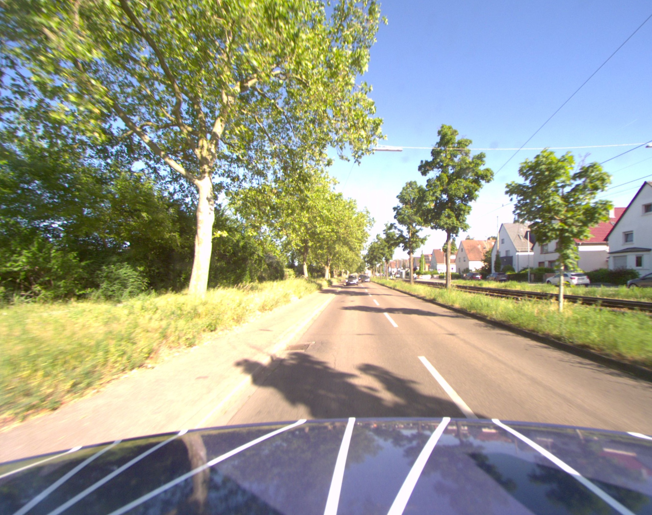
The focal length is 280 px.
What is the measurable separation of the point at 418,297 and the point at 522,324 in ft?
37.1

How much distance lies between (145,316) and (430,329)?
749 centimetres

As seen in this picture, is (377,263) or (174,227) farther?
(377,263)

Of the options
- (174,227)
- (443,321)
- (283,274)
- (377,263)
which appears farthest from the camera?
(377,263)

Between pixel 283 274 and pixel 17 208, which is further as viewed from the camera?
pixel 283 274

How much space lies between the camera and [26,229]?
11.2 meters

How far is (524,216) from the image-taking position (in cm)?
726

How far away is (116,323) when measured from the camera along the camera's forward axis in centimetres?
598

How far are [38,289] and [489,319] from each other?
14697 millimetres

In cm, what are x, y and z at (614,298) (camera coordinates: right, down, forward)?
(1534, 213, 1327)

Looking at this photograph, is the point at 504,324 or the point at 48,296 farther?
the point at 48,296

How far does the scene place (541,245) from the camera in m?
6.81

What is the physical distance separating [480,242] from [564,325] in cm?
8033

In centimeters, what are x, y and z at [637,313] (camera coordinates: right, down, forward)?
(1167, 208, 920)

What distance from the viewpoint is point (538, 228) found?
724cm

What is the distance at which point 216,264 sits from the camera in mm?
22702

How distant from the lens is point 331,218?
80.7ft

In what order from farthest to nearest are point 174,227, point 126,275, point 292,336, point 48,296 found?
1. point 174,227
2. point 126,275
3. point 48,296
4. point 292,336

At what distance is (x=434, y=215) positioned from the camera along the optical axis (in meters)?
15.9

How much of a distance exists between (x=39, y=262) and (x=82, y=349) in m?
8.19

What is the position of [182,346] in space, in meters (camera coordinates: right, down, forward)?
(-2.77, 1.75, 5.67)

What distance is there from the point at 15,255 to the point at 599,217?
1637cm

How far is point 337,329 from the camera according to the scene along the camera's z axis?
28.0ft
